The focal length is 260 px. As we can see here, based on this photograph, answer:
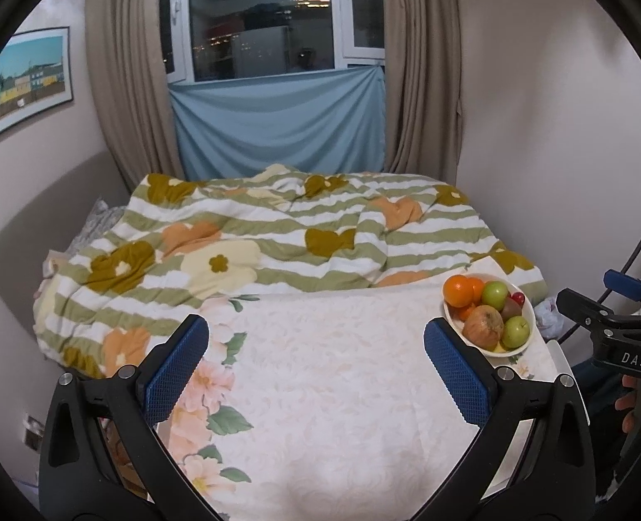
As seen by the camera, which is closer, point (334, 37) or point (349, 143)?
point (334, 37)

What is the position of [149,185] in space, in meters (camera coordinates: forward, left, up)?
(0.951, 0.786, 0.333)

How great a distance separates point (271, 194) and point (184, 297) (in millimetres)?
613

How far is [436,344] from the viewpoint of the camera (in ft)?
0.321

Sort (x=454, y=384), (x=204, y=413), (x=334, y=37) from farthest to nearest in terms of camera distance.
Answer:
(x=334, y=37)
(x=204, y=413)
(x=454, y=384)

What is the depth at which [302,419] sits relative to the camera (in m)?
0.308

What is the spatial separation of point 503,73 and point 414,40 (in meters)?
0.492

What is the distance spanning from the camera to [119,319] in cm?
63.7

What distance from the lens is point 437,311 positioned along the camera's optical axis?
43.6 centimetres

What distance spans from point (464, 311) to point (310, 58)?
1486 mm

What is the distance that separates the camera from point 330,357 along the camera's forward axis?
0.384 meters

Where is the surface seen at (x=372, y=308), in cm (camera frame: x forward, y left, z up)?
(45.4, -9.5, -8.8)

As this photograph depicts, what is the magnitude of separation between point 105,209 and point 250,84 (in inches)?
43.26

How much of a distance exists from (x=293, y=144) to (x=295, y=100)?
0.280 meters

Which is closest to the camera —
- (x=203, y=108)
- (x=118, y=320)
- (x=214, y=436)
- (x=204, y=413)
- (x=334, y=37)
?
(x=214, y=436)

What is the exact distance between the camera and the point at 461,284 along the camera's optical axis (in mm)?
382

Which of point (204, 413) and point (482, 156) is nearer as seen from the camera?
point (204, 413)

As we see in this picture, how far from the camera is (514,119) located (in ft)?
2.413

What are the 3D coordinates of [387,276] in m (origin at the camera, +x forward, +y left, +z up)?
(0.752, -0.200, -0.048)

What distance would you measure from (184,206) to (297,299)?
748 mm

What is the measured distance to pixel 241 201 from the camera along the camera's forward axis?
989mm

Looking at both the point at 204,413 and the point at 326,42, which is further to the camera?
the point at 326,42

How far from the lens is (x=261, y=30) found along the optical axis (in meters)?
0.989
